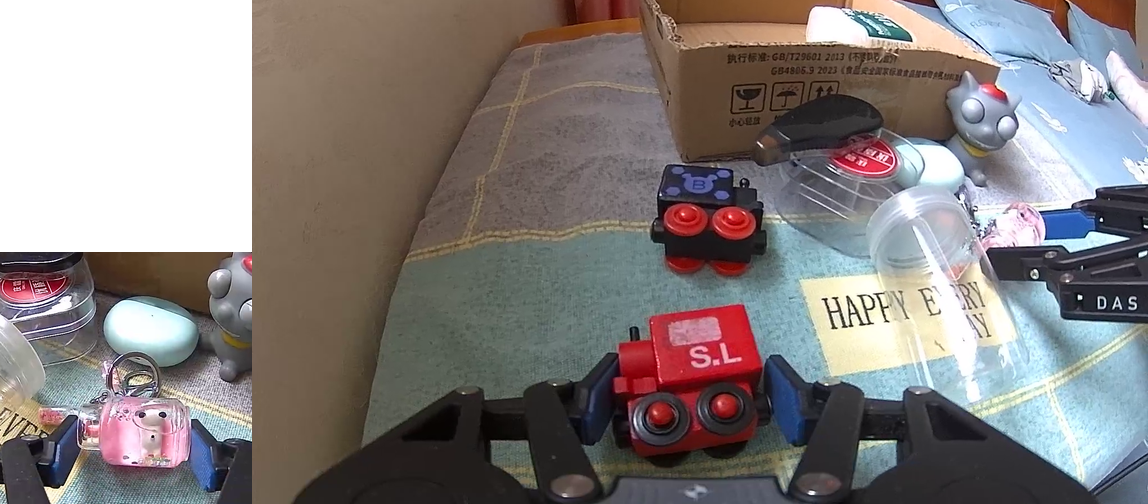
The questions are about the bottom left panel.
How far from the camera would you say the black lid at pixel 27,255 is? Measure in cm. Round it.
20 cm
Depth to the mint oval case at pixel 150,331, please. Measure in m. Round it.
0.20 m
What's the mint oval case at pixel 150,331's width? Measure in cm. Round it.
6 cm
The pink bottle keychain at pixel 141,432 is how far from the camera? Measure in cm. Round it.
13 cm
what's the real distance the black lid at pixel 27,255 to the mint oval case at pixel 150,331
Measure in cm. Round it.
9 cm
